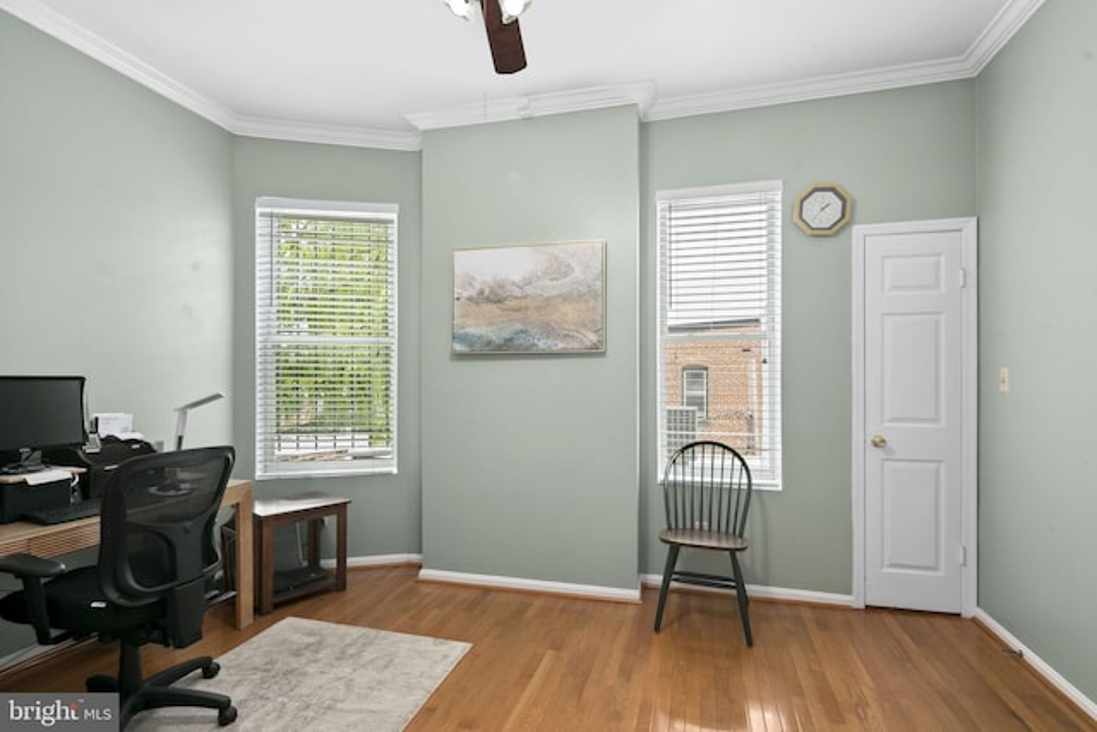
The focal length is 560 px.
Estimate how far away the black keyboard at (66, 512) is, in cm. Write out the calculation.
Endpoints: (24, 519), (100, 503)
Physical size ≈ 31.4 cm
Size in the image = √((100 - 24)² + (519 - 503)²) = 78 px
Distance = focal length × physical size / size in the image = 560 × 31.4 / 78 = 225.4 cm
